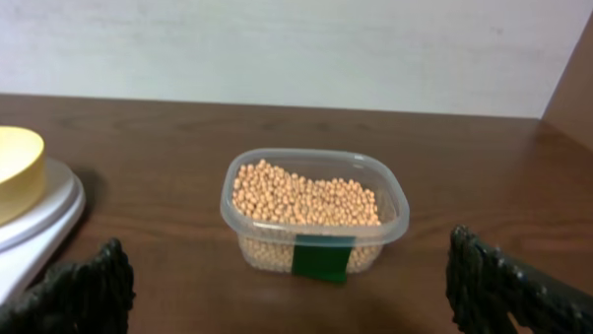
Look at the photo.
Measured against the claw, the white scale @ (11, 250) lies left.
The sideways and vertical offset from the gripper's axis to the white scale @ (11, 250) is 227 mm to the left and 112 mm down.
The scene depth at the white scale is 266 mm.
